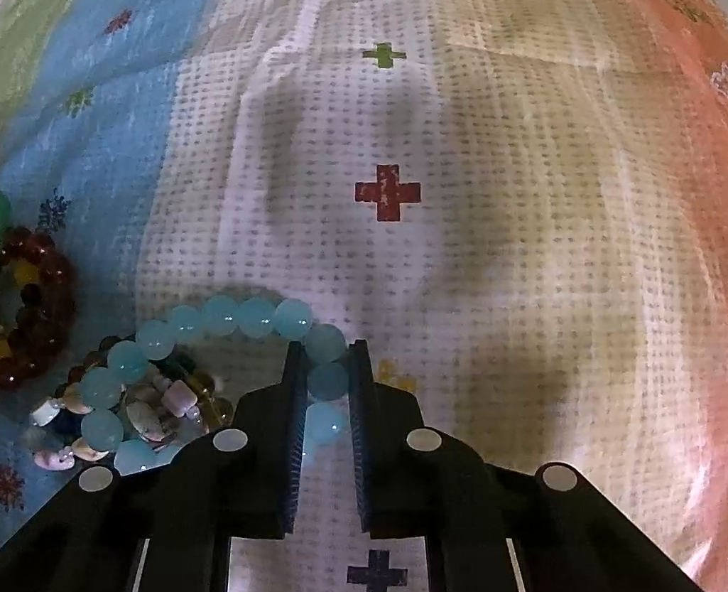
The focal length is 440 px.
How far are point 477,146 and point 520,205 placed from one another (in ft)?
0.079

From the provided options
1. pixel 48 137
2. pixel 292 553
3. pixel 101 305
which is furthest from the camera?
pixel 48 137

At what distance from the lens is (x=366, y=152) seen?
135mm

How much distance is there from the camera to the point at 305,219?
0.132m

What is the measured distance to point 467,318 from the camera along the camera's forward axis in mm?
121

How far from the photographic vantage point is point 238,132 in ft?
0.467

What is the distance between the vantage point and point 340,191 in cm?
13.3

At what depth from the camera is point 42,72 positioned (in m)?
0.170

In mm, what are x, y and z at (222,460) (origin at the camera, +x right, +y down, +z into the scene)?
(-23, 28, 68)

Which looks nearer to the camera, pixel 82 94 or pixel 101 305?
pixel 101 305

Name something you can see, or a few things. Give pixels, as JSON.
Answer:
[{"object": "light blue bead bracelet", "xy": [222, 318]}]

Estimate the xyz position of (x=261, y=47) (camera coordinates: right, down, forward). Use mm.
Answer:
(-40, -99, 152)

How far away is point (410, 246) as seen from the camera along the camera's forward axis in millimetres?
127

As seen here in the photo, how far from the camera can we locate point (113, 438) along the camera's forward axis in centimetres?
11.0

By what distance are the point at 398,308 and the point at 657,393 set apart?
8.7 centimetres

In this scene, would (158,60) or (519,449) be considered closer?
(519,449)

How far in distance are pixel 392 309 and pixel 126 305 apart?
3.46 inches

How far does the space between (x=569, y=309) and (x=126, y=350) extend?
132 mm
